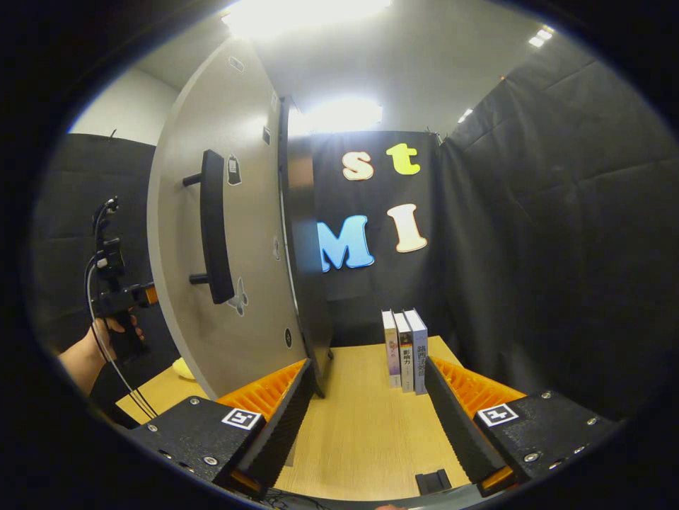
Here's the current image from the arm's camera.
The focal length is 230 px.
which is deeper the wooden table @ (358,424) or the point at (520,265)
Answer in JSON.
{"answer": "point at (520,265)"}
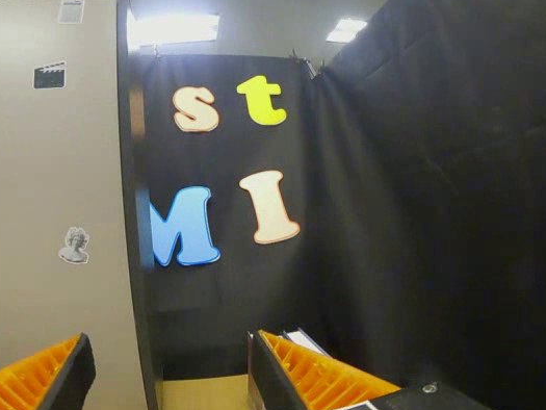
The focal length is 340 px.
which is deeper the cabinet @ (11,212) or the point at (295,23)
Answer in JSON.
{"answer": "point at (295,23)"}
